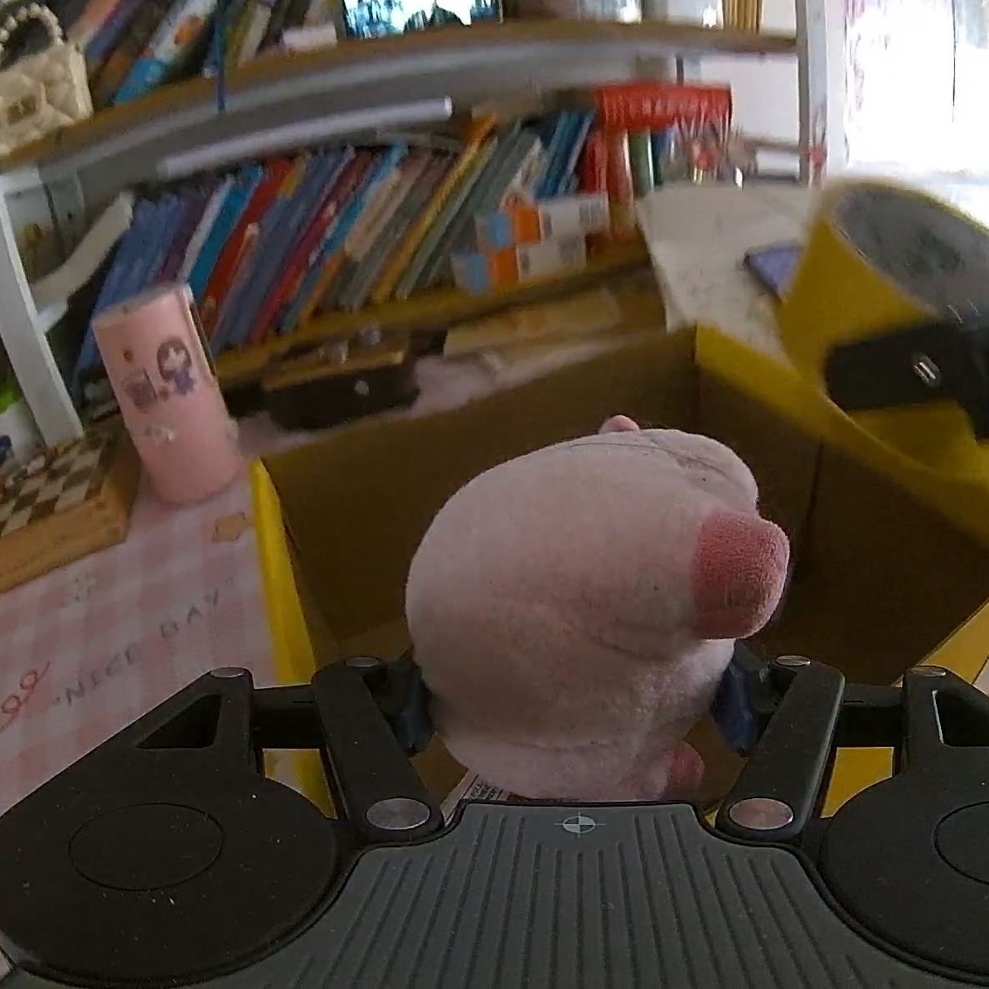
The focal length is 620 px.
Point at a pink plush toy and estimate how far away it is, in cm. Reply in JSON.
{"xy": [579, 599], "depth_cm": 9.4}
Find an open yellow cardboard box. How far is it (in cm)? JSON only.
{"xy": [779, 402], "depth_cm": 28.2}
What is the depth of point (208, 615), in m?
0.326
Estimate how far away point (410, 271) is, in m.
0.640
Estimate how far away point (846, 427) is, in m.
0.248
